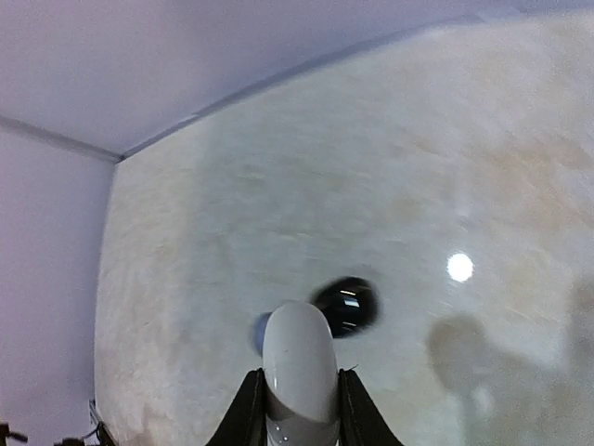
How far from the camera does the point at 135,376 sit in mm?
493

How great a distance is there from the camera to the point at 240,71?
379 millimetres

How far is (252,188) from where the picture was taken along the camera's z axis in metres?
0.366

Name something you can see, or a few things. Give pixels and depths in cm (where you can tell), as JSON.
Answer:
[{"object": "white charging case", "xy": [299, 367], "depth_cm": 8.8}, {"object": "blue-grey case", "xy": [261, 333]}, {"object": "black case", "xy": [346, 304], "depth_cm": 23.5}]

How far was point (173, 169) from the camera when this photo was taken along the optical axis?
0.515 meters

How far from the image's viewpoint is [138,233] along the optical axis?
567mm

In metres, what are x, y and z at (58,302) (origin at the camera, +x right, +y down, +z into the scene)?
(-0.645, 0.217, 0.666)

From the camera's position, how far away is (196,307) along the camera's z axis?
396 mm

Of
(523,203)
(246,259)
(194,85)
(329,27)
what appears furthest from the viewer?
(194,85)

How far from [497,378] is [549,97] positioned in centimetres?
21.1

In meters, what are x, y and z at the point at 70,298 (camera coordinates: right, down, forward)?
(-0.622, 0.210, 0.692)

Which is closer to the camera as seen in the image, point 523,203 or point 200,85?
point 523,203

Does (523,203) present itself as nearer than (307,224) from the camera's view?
Yes

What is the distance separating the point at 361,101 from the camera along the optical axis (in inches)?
11.45

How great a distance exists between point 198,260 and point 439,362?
1.060 feet

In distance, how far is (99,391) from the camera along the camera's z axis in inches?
24.84

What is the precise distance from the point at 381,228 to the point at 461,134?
10.1cm

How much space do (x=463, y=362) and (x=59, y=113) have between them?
80.3 centimetres
